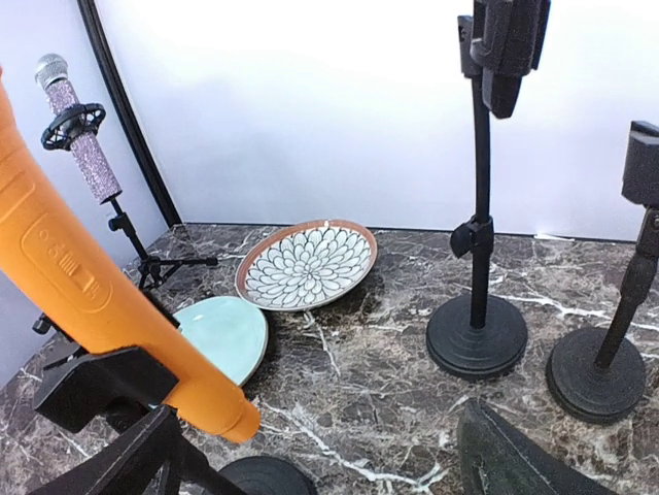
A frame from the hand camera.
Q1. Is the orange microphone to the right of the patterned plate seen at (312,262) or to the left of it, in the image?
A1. left

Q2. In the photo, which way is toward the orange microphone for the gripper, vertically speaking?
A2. up

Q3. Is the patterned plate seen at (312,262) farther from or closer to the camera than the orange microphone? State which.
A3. farther

